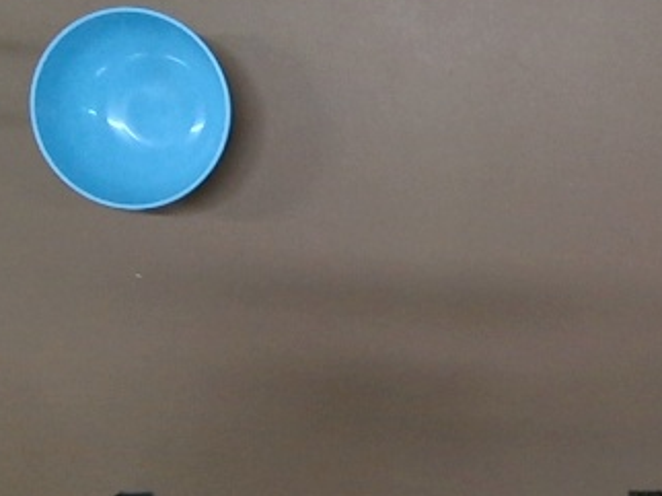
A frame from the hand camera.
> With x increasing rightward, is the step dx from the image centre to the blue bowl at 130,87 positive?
no
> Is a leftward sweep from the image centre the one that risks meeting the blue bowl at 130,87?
yes
